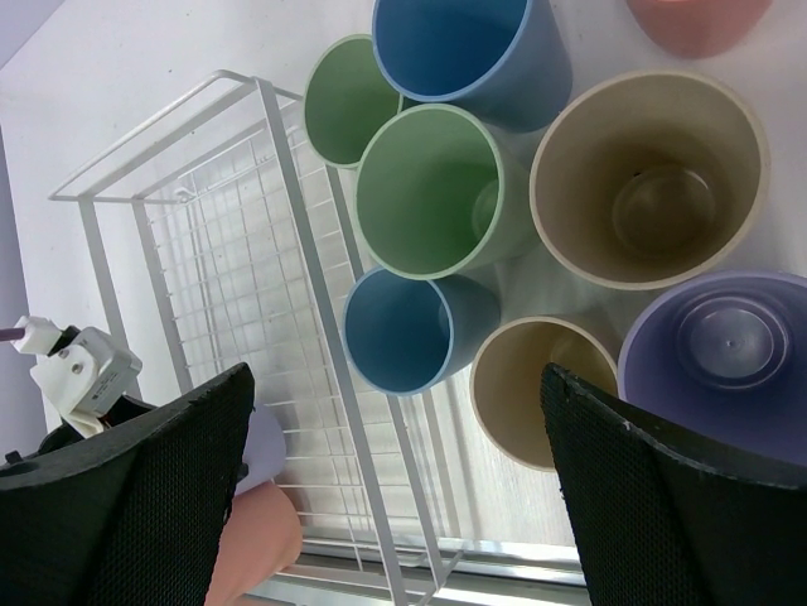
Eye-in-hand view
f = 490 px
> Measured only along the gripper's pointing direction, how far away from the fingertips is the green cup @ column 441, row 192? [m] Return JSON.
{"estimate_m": 0.181}
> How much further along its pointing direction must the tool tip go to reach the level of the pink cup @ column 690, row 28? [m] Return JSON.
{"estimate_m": 0.173}
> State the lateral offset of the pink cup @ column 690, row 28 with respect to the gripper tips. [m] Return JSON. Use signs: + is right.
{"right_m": 0.143}
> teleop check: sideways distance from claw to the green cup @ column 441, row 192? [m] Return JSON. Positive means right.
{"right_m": 0.030}
